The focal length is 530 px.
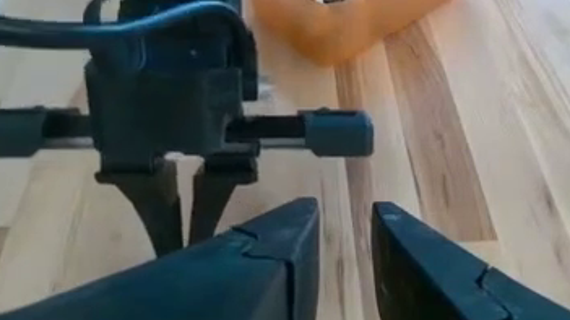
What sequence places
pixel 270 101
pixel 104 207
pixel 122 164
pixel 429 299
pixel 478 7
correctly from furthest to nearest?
pixel 478 7 → pixel 270 101 → pixel 104 207 → pixel 122 164 → pixel 429 299

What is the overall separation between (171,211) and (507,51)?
12.21 inches

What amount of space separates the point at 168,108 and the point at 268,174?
17.1 cm

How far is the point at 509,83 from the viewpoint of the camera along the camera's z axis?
0.397m

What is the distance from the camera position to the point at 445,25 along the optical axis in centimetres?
44.5

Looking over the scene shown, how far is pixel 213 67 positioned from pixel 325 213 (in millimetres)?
160

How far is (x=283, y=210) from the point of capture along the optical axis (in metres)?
0.101

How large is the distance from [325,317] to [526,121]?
0.676 ft

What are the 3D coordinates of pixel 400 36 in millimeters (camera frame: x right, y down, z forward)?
(98, -105, 439)

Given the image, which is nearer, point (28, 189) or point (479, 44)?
point (28, 189)

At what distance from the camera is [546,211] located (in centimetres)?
32.9

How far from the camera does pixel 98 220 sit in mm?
344

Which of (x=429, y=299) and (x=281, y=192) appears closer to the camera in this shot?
(x=429, y=299)

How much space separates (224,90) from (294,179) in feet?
0.514

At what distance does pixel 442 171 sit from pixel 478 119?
5.7 cm

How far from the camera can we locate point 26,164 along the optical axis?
376mm

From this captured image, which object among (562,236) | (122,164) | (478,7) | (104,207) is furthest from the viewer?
(478,7)

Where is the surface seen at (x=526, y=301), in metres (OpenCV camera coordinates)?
(0.030, 0.017, 0.065)

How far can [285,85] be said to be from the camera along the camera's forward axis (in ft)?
1.342

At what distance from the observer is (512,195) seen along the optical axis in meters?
0.337

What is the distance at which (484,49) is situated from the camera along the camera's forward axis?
42.3 centimetres

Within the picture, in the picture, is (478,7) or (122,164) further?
(478,7)

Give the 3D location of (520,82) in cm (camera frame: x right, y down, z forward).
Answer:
(18.3, -6.0, 39.8)
